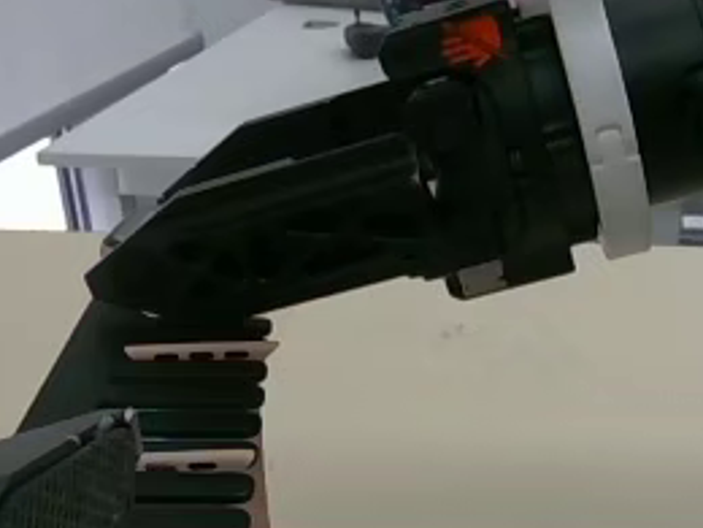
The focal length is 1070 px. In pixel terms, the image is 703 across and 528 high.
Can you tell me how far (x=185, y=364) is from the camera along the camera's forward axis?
0.188m

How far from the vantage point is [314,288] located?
7.94 inches

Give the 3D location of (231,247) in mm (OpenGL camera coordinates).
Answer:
(-22, 3, -197)

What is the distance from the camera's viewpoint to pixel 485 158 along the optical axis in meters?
0.202

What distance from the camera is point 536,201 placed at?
206mm

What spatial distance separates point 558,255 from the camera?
0.212 metres

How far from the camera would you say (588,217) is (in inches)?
8.21

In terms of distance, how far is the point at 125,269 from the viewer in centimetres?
19.6

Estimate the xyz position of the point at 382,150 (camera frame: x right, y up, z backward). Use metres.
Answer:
(0.005, 0.020, -0.196)

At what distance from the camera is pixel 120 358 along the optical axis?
189 mm

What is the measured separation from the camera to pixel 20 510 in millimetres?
76
